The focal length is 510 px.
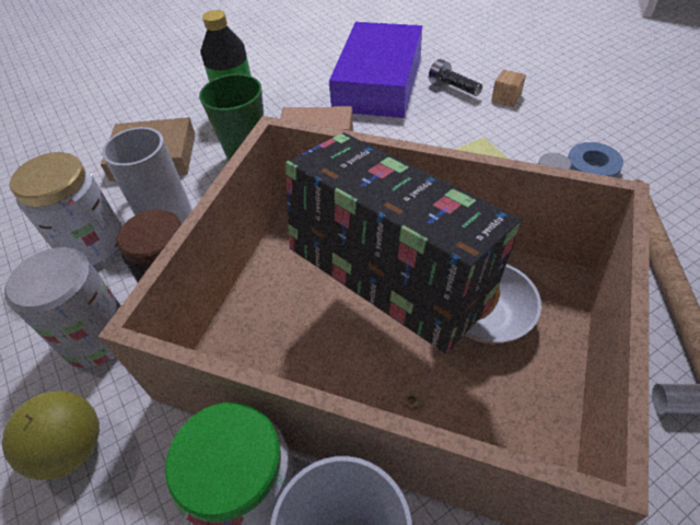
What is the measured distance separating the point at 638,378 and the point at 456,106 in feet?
1.70

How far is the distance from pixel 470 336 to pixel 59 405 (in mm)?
366

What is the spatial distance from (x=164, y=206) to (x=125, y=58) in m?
0.46

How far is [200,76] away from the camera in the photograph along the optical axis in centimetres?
86.2

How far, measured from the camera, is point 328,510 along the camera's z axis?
1.315ft

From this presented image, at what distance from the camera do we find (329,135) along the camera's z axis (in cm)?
54.9

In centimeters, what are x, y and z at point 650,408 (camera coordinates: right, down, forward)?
(27.3, 13.3, 46.6)

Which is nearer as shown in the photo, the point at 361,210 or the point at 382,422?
the point at 382,422

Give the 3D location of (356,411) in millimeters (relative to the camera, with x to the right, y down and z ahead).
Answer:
(4, 103, 355)

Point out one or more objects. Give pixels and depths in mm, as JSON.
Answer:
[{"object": "jar", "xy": [66, 205], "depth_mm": 537}, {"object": "mug", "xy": [148, 174], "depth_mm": 565}, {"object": "block", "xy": [508, 88], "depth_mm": 741}, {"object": "box", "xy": [376, 69], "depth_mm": 746}]

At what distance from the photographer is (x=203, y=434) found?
1.198ft

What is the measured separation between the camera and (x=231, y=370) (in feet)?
1.25

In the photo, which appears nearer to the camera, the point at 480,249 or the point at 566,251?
the point at 480,249

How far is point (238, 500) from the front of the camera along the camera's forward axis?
0.34 meters

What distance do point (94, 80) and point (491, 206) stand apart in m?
0.77

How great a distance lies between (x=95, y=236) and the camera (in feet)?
1.91

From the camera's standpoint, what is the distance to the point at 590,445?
0.41 meters
